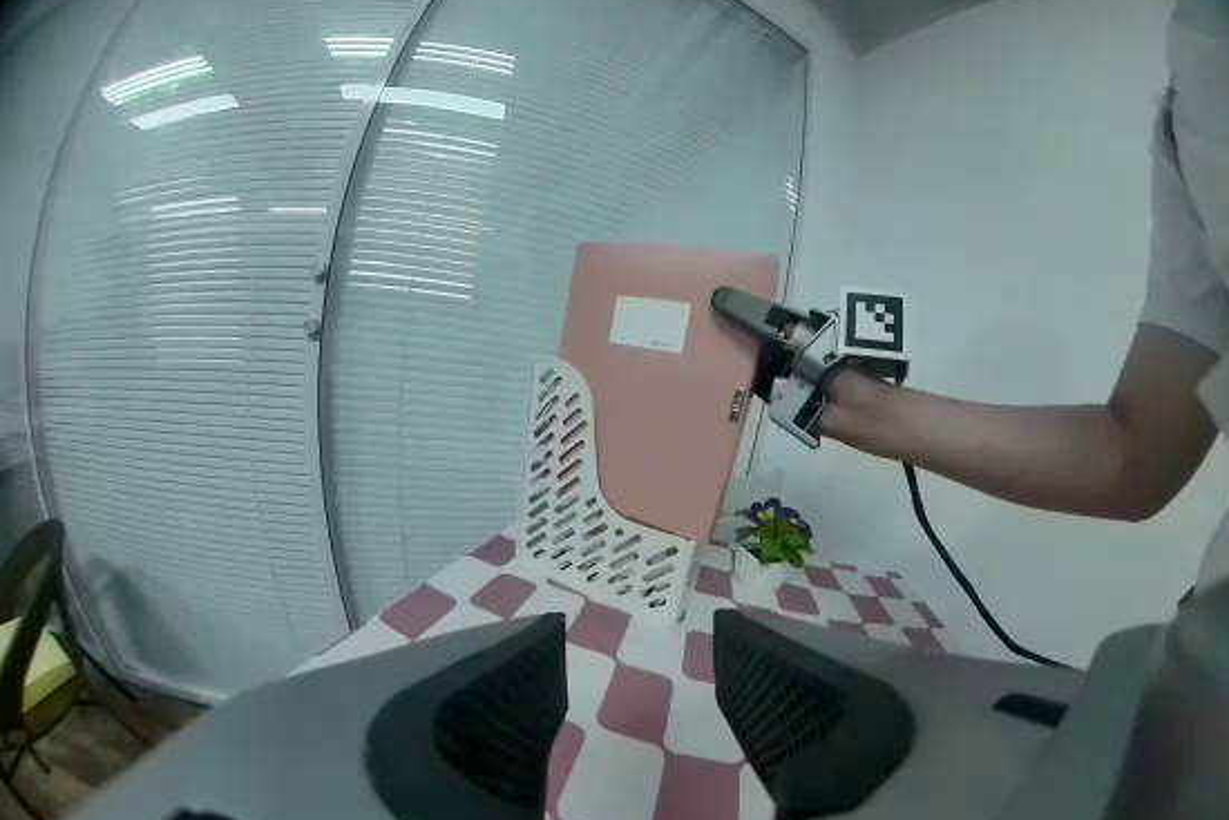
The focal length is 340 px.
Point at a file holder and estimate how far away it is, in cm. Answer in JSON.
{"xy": [577, 508], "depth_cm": 42.9}
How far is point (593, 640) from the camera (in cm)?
36.4
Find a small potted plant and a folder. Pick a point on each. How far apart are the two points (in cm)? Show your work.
Small potted plant: pixel (776, 535), depth ≈ 45.9 cm
Folder: pixel (669, 407), depth ≈ 36.9 cm
Offset across the image ≈ 23.4 cm
Depth offset = 45.9 - 36.9 = 9.0 cm
Distance = √(offset across the image² + depth offset²) = √(23.4² + 9.0²) = 25.1 cm
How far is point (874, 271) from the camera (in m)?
0.860
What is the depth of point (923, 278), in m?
0.723
